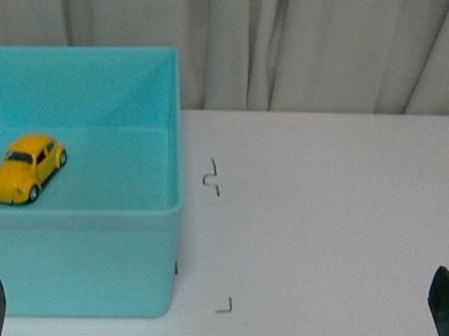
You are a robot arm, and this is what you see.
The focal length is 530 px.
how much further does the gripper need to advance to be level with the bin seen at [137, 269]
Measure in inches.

7.9 inches.

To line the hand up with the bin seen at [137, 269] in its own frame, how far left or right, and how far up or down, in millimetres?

Go 25 millimetres left and 174 millimetres down.

